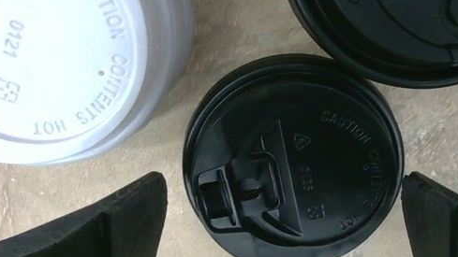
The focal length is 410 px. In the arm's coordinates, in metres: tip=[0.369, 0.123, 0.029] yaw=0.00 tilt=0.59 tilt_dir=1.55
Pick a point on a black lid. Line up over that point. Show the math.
Black lid: at (293, 142)
Where the gripper would land: (284, 176)
Error right in the picture ≈ 0.004 m
Error up in the picture ≈ 0.013 m
Picture right, in the arm's axes = (cos(yaw), sin(yaw)) = (cos(0.00), sin(0.00)) = (1.000, 0.000)
Picture up, in the arm's axes = (-sin(yaw), cos(yaw)) = (0.000, 1.000)
Move = error right × picture right + error up × picture up = 0.004 × (1.000, 0.000) + 0.013 × (0.000, 1.000) = (0.004, 0.013) m
Goal = tip + move = (0.369, 0.123) + (0.004, 0.013) = (0.373, 0.136) m
Length of the move = √(0.004² + 0.013²) = 0.014 m
Already lined up (within 0.02 m)? 0.014 < 0.02, so yes
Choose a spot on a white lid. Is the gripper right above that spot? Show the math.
White lid: at (28, 77)
Where the gripper would land: (284, 176)
Error right in the picture ≈ -0.071 m
Error up in the picture ≈ 0.042 m
Picture right, in the arm's axes = (cos(yaw), sin(yaw)) = (cos(0.00), sin(0.00)) = (1.000, 0.000)
Picture up, in the arm's axes = (-sin(yaw), cos(yaw)) = (0.000, 1.000)
Move = error right × picture right + error up × picture up = -0.071 × (1.000, 0.000) + 0.042 × (0.000, 1.000) = (-0.071, 0.042) m
Goal = tip + move = (0.369, 0.123) + (-0.071, 0.042) = (0.298, 0.165) m
Length of the move = √((-0.071)² + 0.042²) = 0.082 m
Lined up (within 0.02 m)? 0.082 ≥ 0.02, so no
